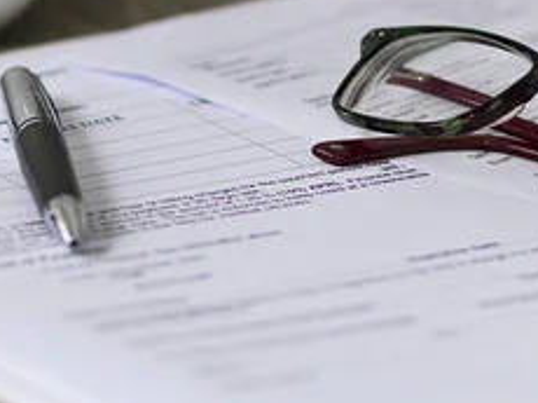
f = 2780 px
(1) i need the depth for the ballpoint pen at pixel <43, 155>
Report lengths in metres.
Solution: ~0.764 metres.
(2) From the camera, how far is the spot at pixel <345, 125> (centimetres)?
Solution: ~82.0 centimetres.
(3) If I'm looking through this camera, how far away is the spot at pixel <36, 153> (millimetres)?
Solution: ~767 millimetres.
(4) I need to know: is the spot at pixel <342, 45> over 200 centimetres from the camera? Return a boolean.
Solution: False
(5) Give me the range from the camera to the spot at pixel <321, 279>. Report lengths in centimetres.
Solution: ~72.2 centimetres.
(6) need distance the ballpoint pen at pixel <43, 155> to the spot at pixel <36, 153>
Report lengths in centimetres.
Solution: ~0.3 centimetres.
